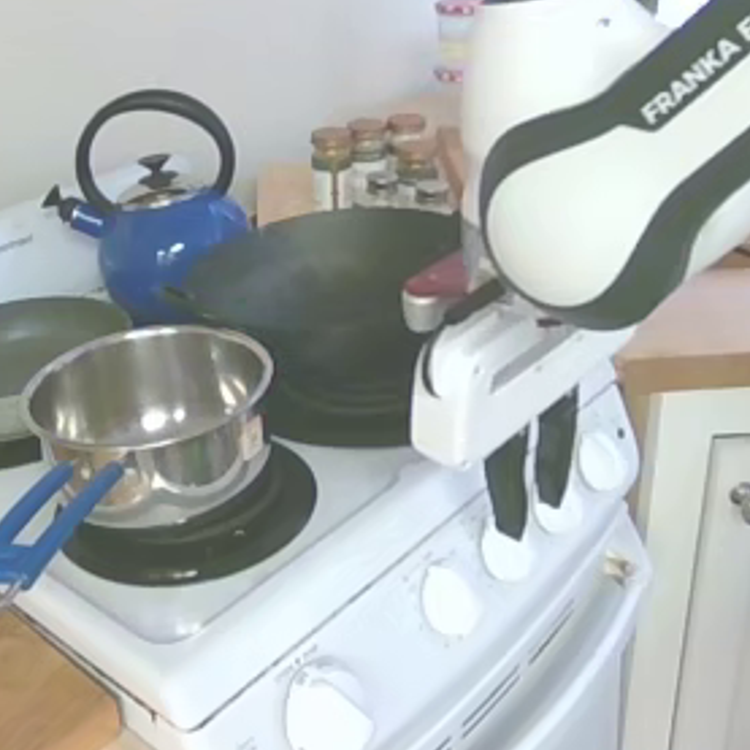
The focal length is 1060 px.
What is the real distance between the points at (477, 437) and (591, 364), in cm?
11.6
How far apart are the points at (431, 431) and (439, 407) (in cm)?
1.8
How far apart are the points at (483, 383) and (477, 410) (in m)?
0.016
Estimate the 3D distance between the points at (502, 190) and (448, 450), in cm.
18.5
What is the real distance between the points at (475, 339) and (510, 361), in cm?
3.9
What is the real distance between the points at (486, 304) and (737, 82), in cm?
22.7
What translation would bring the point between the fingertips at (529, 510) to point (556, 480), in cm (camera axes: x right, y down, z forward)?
1.6, -2.1, -0.7
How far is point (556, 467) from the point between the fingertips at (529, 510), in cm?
3.6
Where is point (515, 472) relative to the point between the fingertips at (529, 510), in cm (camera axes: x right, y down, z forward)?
-2.1, -3.5, -4.7
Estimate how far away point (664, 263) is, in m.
0.433
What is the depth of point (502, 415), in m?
0.609
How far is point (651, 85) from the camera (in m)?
0.410
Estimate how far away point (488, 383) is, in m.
0.595
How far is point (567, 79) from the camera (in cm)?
53.6
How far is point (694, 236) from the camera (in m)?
0.434
